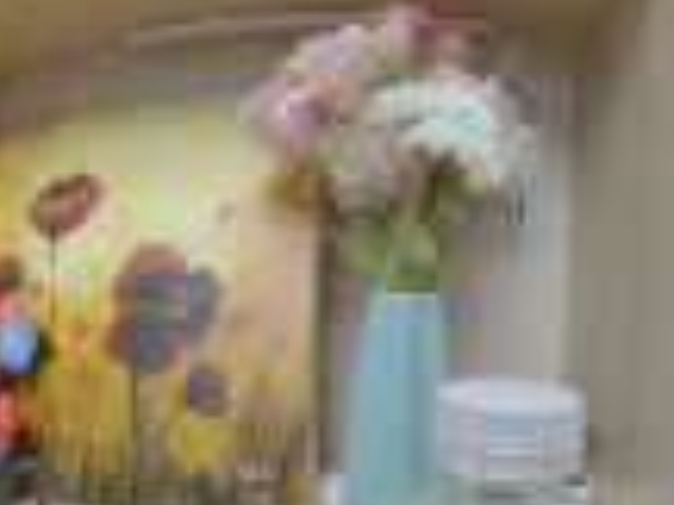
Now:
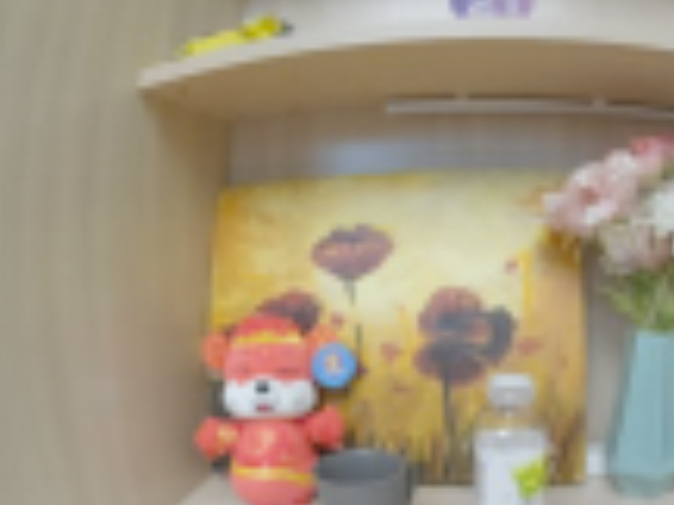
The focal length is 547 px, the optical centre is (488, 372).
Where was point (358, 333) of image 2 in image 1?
[52, 305]
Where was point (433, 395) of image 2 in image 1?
[120, 387]
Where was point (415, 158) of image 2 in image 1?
[155, 97]
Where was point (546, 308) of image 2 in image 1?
[263, 268]
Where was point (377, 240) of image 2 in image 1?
[89, 189]
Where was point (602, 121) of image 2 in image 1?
hidden
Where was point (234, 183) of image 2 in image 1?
out of view
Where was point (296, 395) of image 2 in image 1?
out of view
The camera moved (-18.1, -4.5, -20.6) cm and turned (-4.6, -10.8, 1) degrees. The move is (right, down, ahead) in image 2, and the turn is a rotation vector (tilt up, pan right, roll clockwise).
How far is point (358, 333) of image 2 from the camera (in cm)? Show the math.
Same point in image 1: (52, 305)
Lens distortion: too large to triangulate
Estimated depth ≈ 67.3 cm
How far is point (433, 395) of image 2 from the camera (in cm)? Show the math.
Same point in image 1: (120, 387)
Lens distortion: too large to triangulate
Estimated depth ≈ 67.1 cm
